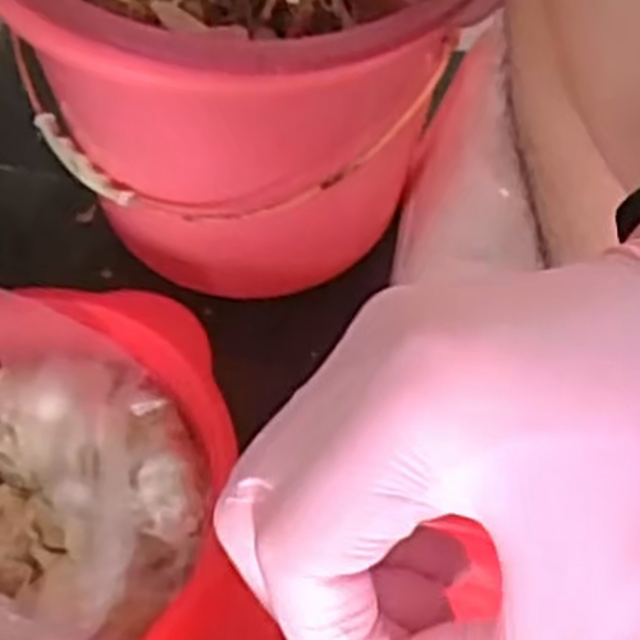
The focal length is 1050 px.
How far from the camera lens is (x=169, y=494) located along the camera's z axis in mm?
668

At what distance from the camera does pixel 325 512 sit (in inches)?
7.85

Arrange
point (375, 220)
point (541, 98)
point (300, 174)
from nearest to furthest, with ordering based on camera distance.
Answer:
point (541, 98) → point (300, 174) → point (375, 220)

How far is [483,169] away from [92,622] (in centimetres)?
37.6

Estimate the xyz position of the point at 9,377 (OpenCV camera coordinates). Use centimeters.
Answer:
(-21.2, 3.8, 73.0)

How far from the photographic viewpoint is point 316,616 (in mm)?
201

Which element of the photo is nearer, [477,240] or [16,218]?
[477,240]

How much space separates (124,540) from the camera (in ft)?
2.195

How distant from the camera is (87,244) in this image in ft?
2.881

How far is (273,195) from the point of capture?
696 mm

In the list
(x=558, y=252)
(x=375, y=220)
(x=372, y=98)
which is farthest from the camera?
(x=375, y=220)

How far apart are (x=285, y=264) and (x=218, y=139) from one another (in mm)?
182

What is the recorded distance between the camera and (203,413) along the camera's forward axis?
0.705 meters

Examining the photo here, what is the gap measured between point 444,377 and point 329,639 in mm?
54

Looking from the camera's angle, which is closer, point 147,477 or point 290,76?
point 290,76

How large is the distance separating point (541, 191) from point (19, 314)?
0.361 metres

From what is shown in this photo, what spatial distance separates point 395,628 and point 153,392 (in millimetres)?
533

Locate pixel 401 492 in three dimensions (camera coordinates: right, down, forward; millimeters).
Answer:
(15, 32, 200)

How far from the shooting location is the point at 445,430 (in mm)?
199

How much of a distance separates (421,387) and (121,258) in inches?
27.31

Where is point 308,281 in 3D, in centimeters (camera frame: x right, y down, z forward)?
(-0.9, -3.1, 82.8)

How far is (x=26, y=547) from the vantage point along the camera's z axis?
710mm
